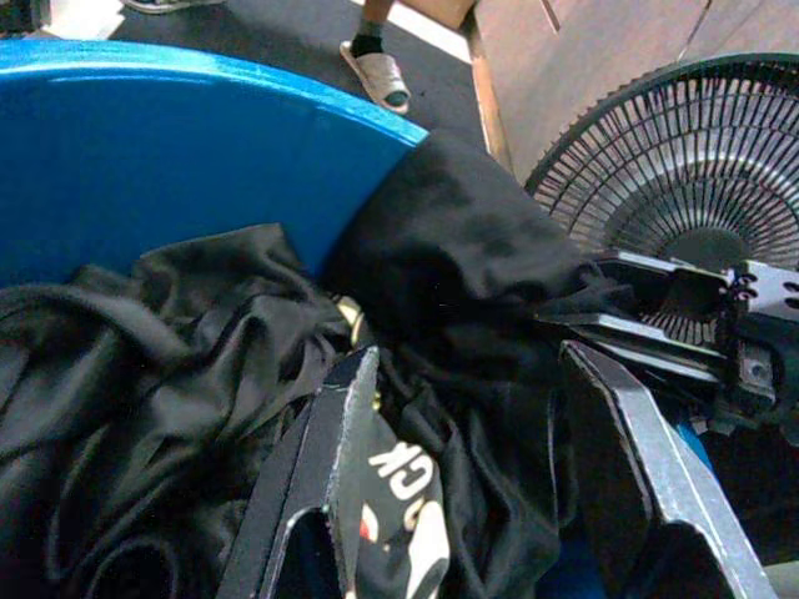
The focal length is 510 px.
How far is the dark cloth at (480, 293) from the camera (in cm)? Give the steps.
Real span ~ 17.9 cm
Endpoints: (424, 142), (565, 520)
Apparent span = sqrt((565 - 424)**2 + (520 - 142)**2) = 403 px
Distance from the camera = focal length * real span / apparent span = 510 * 17.9 / 403 = 22.7 cm
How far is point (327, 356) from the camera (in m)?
0.233
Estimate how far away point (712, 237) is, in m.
0.442
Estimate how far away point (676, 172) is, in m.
0.424
